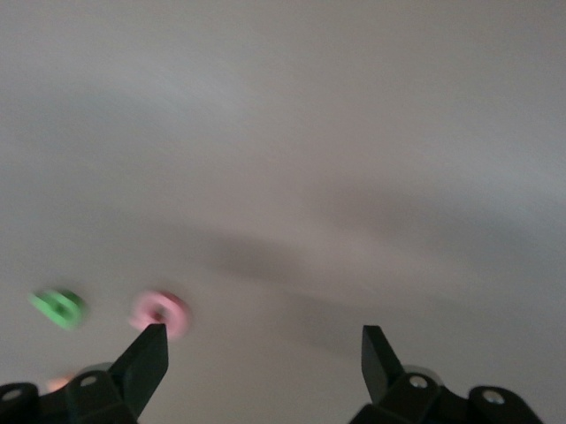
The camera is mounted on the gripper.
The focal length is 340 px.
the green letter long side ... 0.04m.
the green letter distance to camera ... 0.26m.
